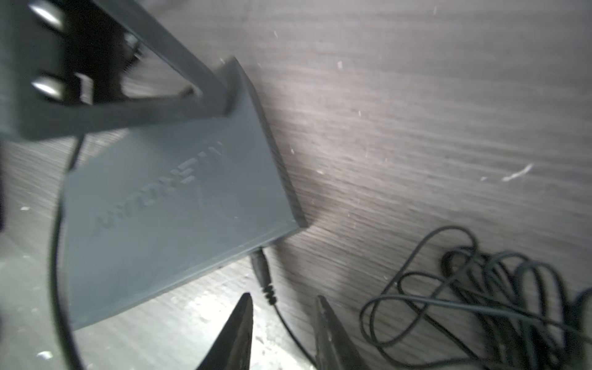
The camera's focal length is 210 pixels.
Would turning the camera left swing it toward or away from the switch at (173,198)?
toward
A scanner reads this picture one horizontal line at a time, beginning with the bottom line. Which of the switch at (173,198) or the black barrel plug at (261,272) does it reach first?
the black barrel plug
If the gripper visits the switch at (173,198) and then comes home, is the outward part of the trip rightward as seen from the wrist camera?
no
